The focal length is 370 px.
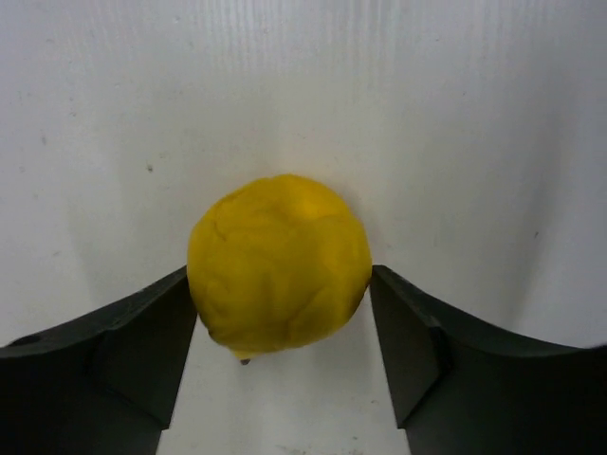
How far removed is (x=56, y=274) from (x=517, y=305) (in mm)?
223

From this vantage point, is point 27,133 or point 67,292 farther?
point 67,292

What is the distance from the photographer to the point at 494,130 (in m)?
0.136

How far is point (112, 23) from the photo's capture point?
135 mm

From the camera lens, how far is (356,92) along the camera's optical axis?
136 mm

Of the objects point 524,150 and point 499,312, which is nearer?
point 524,150

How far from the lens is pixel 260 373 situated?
0.198 metres

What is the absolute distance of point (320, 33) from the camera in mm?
129

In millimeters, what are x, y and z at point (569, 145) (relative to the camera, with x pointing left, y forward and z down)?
(-101, 135, -32)

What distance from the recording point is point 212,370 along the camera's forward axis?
0.660 ft

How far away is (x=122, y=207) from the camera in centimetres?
16.6

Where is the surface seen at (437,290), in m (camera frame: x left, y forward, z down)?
(-0.064, 0.166, 0.026)

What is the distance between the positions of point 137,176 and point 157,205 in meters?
0.015

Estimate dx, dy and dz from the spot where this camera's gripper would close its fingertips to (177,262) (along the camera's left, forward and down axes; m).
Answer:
(0.051, 0.025, -0.003)

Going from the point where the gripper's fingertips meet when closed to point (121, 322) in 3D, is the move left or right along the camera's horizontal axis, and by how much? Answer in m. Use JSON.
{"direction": "left", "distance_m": 0.037}

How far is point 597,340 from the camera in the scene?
168 mm

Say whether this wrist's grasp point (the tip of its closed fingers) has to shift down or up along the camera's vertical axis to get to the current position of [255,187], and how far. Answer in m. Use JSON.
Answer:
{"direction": "up", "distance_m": 0.033}

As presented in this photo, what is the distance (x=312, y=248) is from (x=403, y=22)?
83 mm

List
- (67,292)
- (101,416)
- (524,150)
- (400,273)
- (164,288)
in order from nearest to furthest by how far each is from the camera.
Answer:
(101,416), (164,288), (524,150), (400,273), (67,292)

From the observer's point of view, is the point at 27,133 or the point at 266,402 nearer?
the point at 27,133

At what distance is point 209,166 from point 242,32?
0.171 ft

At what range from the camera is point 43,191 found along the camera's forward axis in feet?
0.548

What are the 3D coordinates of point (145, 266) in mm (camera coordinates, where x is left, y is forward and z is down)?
(73, 178, 16)

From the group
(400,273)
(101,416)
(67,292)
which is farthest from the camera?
(67,292)

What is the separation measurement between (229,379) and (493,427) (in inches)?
6.47

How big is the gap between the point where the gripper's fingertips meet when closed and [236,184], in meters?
0.043

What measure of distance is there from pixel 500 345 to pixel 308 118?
103 millimetres
